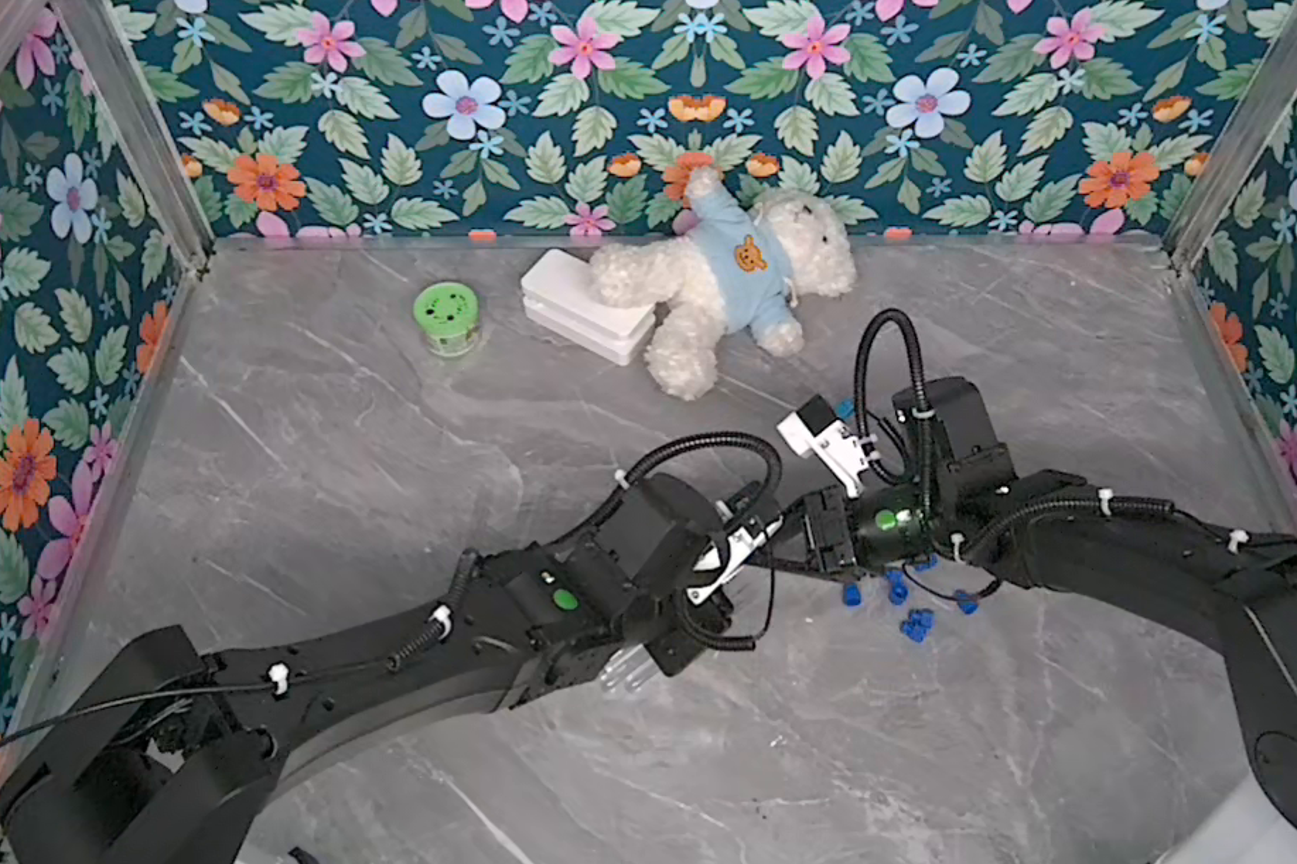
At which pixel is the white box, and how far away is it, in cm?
(560, 296), 111.8 cm
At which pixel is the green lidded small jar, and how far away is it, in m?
(449, 317), 1.102 m
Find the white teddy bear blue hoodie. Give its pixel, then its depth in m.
(746, 267), 1.095 m
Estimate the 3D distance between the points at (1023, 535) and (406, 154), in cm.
78.4
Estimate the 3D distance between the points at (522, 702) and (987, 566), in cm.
32.5
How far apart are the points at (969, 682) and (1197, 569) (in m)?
0.400
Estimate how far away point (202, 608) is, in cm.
94.8
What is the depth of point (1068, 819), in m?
0.831
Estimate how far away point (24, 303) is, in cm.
96.0
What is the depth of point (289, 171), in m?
1.183
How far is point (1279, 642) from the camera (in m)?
0.481
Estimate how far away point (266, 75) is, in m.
1.086
